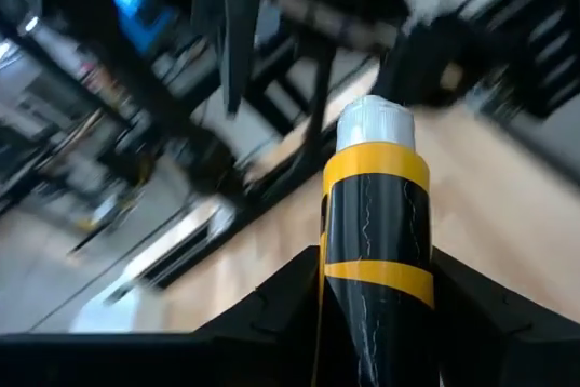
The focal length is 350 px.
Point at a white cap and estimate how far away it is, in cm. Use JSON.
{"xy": [375, 120], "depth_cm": 10.2}
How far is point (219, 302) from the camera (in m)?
0.516
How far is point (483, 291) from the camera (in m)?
0.074
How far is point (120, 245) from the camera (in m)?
3.490
